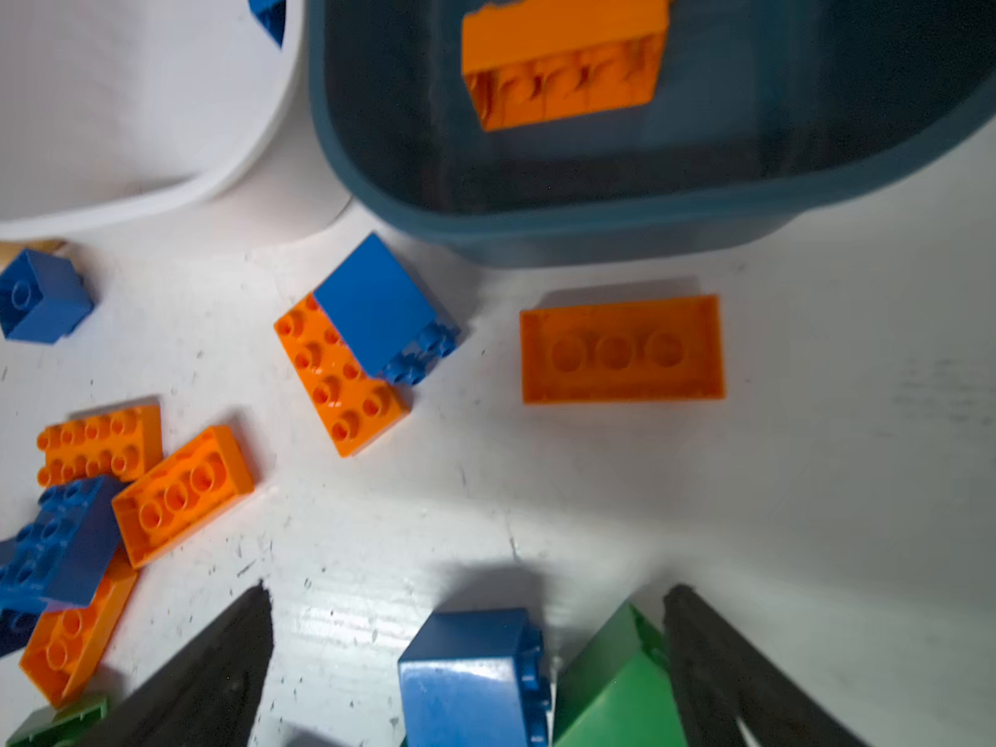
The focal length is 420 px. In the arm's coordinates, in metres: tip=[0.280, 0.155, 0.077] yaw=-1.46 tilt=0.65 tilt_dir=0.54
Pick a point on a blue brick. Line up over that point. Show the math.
Blue brick: pixel (469, 673)
Where the gripper would land: (518, 531)
Error right in the picture ~ -0.010 m
Error up in the picture ~ -0.033 m
Picture right, in the arm's axes = (cos(yaw), sin(yaw)) = (cos(-1.46), sin(-1.46)) = (0.111, -0.994)
Picture up, in the arm's axes = (-sin(yaw), cos(yaw)) = (0.994, 0.111)
Move = error right * picture right + error up * picture up = -0.010 * (0.111, -0.994) + (-0.033) * (0.994, 0.111) = (-0.034, 0.006) m
Goal = tip + move = (0.280, 0.155) + (-0.034, 0.006) = (0.246, 0.161) m
Distance to move = sqrt((-0.034)**2 + 0.006**2) = 0.035 m
Lined up to begin with (within 0.02 m)? 0.035 >= 0.02, so no
